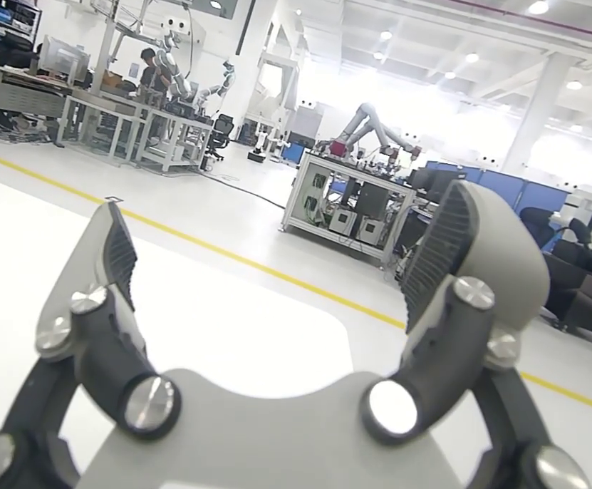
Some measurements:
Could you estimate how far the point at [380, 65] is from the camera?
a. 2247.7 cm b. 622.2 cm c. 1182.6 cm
b.
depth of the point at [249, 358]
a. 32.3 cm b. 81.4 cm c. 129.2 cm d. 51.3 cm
d.
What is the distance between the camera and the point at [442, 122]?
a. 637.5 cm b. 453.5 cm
a.
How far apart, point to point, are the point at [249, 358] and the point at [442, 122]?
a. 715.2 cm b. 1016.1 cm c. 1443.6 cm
a.
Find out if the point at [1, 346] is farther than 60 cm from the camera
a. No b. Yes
a.
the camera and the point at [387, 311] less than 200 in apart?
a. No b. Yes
b.
